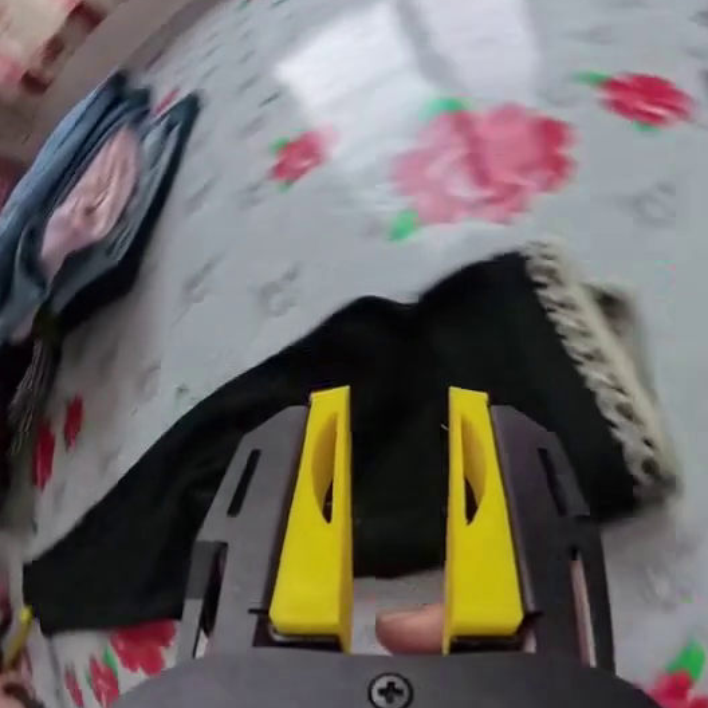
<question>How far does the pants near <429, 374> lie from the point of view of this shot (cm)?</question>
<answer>21.4 centimetres</answer>
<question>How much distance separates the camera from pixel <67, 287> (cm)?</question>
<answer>40.3 centimetres</answer>
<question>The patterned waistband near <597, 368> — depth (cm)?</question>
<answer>16.4 centimetres</answer>
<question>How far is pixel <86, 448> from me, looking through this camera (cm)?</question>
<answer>40.9 centimetres</answer>
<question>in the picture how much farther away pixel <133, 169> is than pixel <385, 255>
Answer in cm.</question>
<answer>13.7 centimetres</answer>
